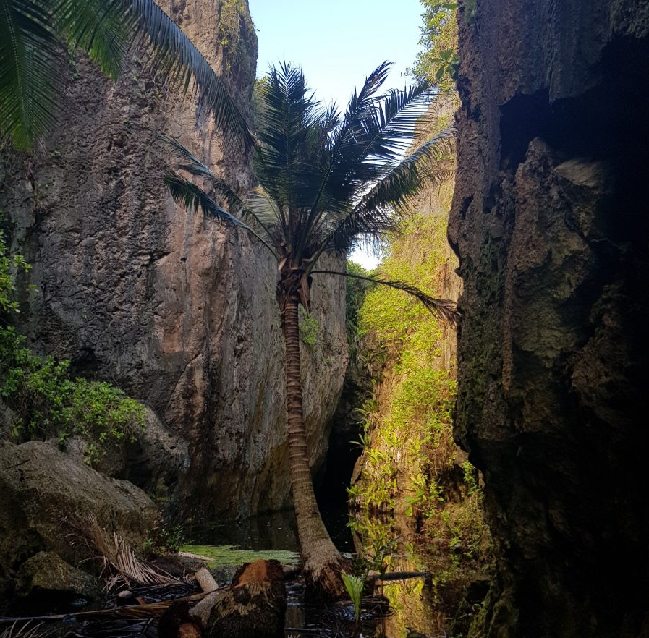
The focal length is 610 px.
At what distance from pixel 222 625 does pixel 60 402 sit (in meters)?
5.77

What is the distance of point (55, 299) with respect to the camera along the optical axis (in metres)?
10.9

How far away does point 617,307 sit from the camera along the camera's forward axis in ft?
8.66

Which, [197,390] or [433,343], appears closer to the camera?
[197,390]

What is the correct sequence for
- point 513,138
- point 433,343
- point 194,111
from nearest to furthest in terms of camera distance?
1. point 513,138
2. point 194,111
3. point 433,343

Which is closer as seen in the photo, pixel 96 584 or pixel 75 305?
pixel 96 584

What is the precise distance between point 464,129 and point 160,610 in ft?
14.6

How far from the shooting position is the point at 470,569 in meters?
7.98

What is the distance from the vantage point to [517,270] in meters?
3.06

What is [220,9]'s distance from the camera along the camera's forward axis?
1421cm

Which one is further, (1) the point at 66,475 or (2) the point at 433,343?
(2) the point at 433,343

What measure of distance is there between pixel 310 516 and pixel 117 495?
2346 mm

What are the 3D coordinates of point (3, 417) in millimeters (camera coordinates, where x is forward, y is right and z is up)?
(7657, -4074, -1247)

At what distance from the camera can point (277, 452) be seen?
16.0 m

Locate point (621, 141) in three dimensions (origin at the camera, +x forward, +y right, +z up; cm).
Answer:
(277, 133, 80)

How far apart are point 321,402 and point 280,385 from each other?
2353 mm

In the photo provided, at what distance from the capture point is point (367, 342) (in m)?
19.9

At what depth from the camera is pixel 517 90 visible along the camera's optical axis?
3249mm

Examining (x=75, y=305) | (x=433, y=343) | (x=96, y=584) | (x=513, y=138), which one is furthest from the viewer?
(x=433, y=343)

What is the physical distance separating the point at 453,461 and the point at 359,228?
19.1ft

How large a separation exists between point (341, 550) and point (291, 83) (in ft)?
24.0

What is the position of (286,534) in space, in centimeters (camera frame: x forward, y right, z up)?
(1279, -80, -456)

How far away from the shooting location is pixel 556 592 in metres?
2.88
